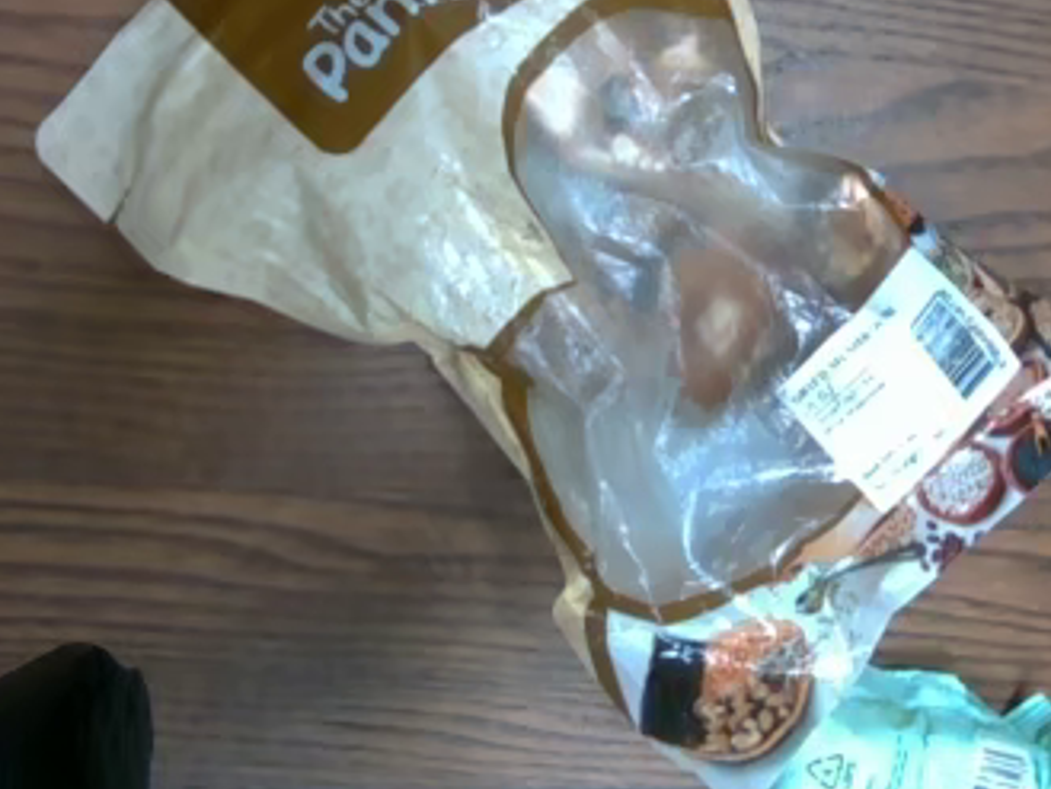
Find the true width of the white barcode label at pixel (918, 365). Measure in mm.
47 millimeters.
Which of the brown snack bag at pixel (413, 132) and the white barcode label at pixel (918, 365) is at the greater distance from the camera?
The white barcode label.
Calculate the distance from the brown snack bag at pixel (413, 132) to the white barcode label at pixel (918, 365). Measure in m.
0.120 meters.
